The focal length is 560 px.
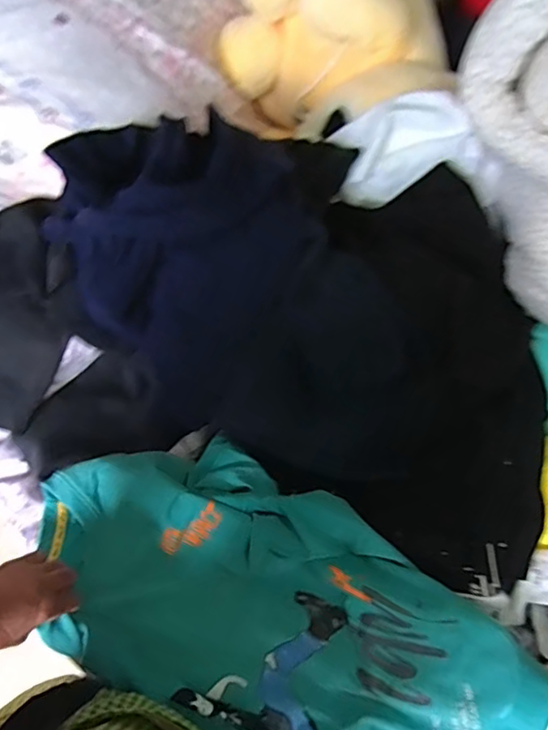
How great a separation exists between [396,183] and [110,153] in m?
0.35

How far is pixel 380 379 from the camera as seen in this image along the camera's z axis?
62.8 centimetres

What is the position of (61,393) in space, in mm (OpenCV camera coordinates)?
(-301, 42, 789)

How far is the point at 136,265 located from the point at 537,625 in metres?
0.61

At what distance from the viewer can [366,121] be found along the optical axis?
714 mm

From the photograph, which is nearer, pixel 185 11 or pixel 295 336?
pixel 295 336

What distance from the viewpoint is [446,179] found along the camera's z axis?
2.290 feet

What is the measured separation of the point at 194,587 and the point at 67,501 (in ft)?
0.62

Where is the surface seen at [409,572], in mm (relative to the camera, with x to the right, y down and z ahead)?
(153, 235, 616)

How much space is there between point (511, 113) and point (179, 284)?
1.304 feet

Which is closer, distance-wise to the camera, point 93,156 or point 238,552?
point 93,156

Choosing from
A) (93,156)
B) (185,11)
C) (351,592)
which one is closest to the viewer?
(93,156)

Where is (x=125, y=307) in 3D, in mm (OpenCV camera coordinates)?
(-157, -59, 599)

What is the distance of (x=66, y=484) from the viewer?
2.160 ft

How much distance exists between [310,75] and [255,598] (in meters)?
0.72

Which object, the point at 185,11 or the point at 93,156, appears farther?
the point at 185,11

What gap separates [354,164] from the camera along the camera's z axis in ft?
2.34

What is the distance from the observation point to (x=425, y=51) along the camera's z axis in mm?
806

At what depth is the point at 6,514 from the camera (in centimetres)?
71.8

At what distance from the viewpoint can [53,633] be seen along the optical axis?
20.90 inches

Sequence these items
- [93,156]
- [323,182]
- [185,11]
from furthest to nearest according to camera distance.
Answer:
[185,11], [323,182], [93,156]

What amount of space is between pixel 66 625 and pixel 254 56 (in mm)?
774

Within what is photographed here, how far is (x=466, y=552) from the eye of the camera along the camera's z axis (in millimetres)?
606
